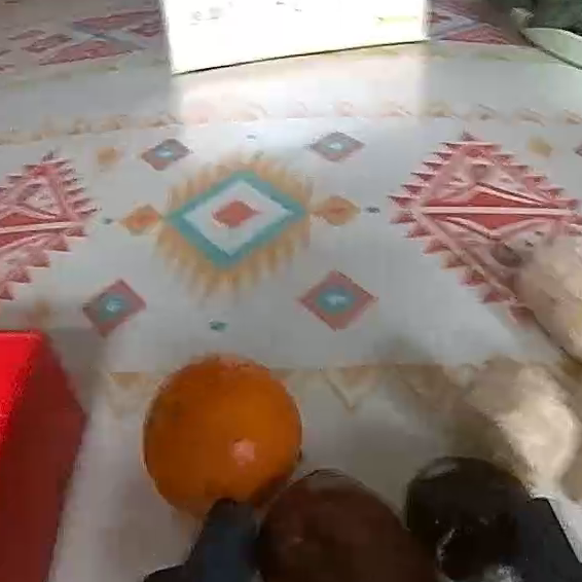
Taking the dark round fruit at (469, 515) as the fixed target, in which direction, right or left, must the orange at (222, 433) travel within the frame? -> Right
Would a finger opening of 0.05 meters be too small for the orange at (222, 433)? -> Nope
